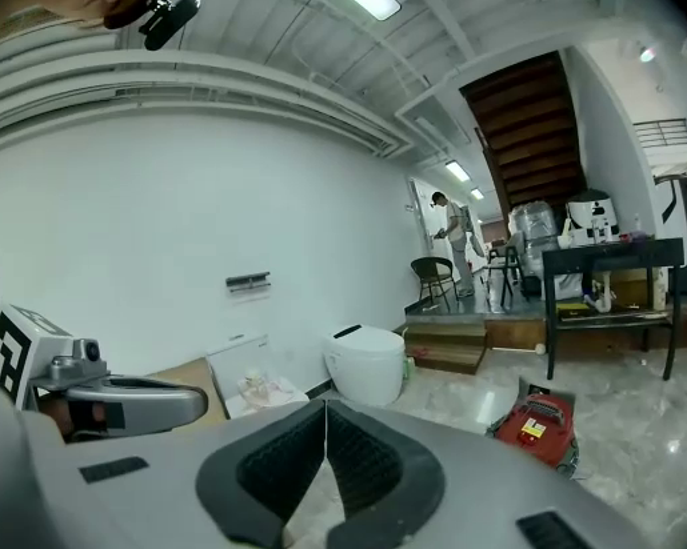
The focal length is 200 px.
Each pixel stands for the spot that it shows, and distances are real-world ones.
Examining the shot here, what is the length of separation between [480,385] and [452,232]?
2426 millimetres

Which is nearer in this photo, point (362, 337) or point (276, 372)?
point (276, 372)

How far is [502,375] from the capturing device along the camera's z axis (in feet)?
3.941

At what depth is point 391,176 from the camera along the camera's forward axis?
2.875 meters

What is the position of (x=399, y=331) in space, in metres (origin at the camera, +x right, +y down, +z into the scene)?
(0.657, 0.647, 2.251)

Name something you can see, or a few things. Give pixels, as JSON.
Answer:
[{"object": "red vacuum cleaner", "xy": [540, 428]}]

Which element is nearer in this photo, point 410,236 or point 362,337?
point 362,337

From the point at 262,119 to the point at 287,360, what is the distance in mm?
2134

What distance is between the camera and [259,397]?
757mm

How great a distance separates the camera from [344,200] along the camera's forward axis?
2.094 meters

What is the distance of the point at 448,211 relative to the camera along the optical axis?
297.5 cm

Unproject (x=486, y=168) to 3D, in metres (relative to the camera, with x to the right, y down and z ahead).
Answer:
(3.147, -2.399, 3.825)

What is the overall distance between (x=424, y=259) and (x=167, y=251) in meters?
2.464

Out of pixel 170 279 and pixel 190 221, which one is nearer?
pixel 170 279

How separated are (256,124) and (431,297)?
2943mm

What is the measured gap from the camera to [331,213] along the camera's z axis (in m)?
1.929

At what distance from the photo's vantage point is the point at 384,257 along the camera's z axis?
7.838 feet

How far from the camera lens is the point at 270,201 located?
1.511m
